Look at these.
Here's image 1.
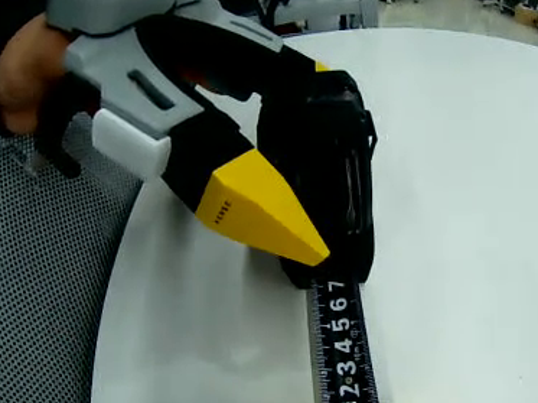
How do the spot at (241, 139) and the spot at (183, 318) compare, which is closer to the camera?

the spot at (241, 139)

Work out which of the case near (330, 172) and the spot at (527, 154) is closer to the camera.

the case near (330, 172)

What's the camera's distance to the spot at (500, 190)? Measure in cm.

approximately 16 cm

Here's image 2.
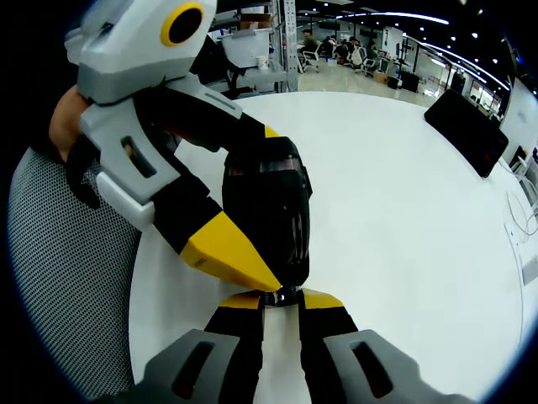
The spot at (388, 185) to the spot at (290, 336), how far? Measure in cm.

approximately 18 cm

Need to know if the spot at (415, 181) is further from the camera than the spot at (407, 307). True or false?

true

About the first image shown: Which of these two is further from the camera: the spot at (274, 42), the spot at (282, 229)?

the spot at (274, 42)

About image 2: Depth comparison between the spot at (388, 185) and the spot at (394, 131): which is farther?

the spot at (394, 131)

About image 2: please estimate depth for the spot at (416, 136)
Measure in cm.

approximately 24 cm

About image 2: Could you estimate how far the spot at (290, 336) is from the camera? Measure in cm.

approximately 10 cm

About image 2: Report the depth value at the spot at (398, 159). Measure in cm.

approximately 20 cm

